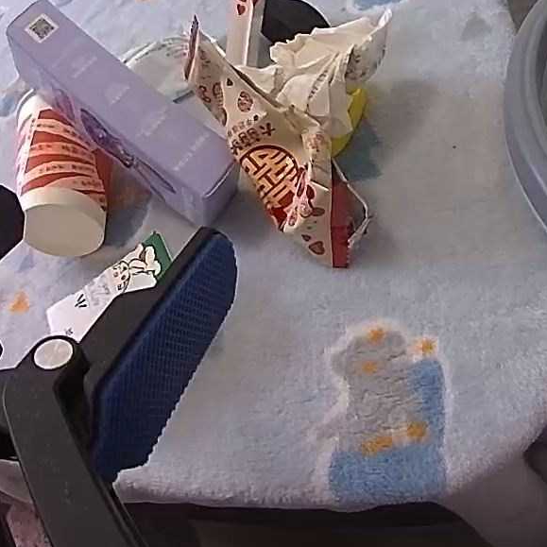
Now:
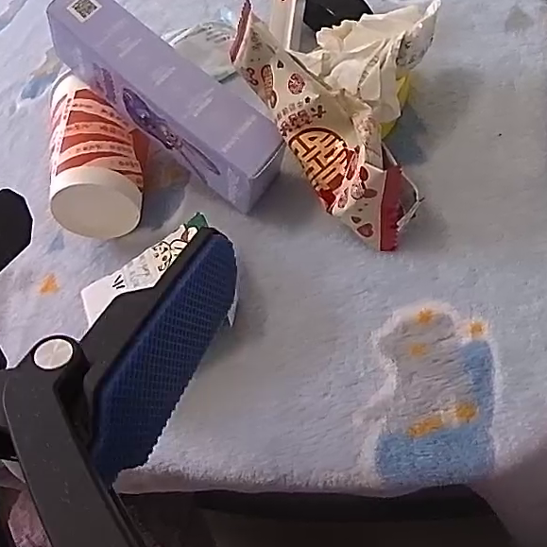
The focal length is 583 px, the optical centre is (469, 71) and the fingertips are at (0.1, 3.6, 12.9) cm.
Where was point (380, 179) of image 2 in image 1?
[327, 197]
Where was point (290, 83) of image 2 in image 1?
[239, 101]
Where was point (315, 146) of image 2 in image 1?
[265, 164]
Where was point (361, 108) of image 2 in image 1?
[309, 124]
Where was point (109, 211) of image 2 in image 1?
[73, 230]
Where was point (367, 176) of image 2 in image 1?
[313, 194]
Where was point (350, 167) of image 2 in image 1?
[300, 185]
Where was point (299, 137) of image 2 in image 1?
[250, 155]
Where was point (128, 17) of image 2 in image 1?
[83, 37]
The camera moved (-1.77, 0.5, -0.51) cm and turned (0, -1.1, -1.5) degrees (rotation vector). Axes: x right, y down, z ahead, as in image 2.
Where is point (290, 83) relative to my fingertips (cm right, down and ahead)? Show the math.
Match in image 1: (239, 101)
Lens distortion: too large to triangulate
Estimated depth ≈ 25.4 cm
Right of the camera ≈ -8.1 cm
Down from the camera ≈ 0.5 cm
From the fingertips = (right, down, depth) - fingertips = (-8.1, 0.5, 25.4) - (0.1, 3.6, 12.9) = (-8.2, -3.1, 12.5) cm
Between the fingers? no
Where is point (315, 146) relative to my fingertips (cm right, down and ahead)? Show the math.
Match in image 1: (265, 164)
Lens distortion: too large to triangulate
Estimated depth ≈ 25.3 cm
Right of the camera ≈ -6.9 cm
Down from the camera ≈ 3.4 cm
From the fingertips = (right, down, depth) - fingertips = (-6.9, 3.4, 25.3) - (0.1, 3.6, 12.9) = (-7.0, -0.2, 12.4) cm
Between the fingers? no
